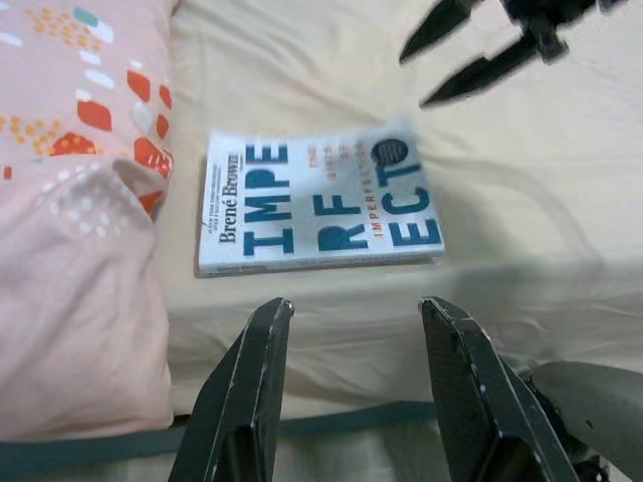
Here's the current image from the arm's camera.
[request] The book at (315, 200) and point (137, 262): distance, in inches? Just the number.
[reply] 5.8
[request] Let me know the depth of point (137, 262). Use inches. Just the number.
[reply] 10.6
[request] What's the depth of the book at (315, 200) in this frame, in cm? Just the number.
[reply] 34.7
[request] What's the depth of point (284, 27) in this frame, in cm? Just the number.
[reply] 57.7
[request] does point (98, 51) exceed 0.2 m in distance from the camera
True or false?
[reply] True.
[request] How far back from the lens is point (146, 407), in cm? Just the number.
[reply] 25.3
